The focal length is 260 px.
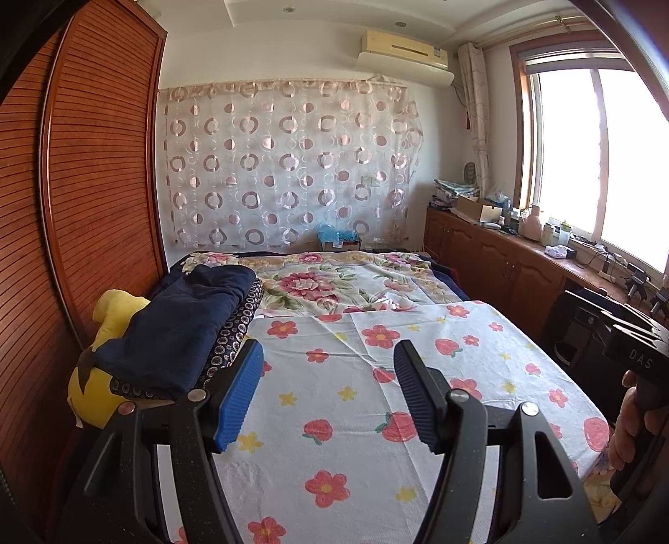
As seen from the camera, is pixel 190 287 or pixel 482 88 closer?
pixel 190 287

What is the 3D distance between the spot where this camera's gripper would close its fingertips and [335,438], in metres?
0.185

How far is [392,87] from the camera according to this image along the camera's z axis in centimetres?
166.5

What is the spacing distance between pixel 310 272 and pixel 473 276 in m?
1.172

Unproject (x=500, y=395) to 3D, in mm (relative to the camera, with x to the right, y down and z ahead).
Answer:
(253, 167, 289)

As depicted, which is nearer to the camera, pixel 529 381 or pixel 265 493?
pixel 265 493

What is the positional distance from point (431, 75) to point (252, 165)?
5.520 ft

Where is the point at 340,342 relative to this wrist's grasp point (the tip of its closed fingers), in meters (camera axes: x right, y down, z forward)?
(0.020, 0.065, 0.283)

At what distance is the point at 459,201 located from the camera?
68.82 inches

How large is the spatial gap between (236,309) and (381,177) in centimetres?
193.2

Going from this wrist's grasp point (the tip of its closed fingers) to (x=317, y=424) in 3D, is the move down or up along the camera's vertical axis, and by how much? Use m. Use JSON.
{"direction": "down", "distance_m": 0.131}

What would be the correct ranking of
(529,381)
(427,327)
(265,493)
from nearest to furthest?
(265,493), (529,381), (427,327)

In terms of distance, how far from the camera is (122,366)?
0.224 meters

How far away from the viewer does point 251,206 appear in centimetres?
193.0

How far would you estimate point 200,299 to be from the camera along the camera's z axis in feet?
1.147

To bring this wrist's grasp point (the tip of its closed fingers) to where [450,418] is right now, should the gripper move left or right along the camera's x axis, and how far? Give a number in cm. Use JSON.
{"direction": "right", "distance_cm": 3.9}

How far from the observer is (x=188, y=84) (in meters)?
1.392

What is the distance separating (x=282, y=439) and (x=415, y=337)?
279mm

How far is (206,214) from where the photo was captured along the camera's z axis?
1.885m

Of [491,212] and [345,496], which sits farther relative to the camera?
[491,212]

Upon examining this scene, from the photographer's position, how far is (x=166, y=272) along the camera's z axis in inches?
45.58

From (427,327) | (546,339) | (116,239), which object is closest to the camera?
(427,327)

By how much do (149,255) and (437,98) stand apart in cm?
250.1

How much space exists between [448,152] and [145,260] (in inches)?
96.48

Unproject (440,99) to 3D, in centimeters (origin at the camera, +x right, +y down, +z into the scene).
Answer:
(102.1, -164.9, 175.8)

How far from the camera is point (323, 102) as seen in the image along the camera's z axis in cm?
167.3

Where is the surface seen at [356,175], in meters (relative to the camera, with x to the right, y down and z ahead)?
(0.226, -0.855, 1.964)
